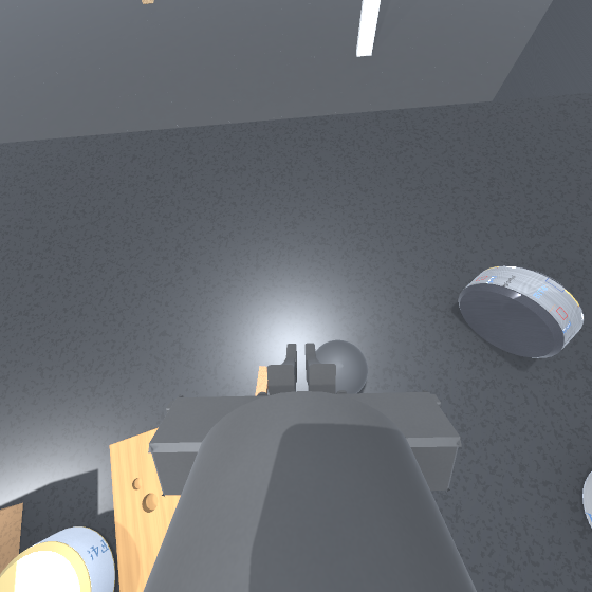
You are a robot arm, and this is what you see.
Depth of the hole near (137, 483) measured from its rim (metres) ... 0.003
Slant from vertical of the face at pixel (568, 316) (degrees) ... 63
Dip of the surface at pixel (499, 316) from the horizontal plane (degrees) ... 90
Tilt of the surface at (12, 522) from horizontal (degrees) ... 90
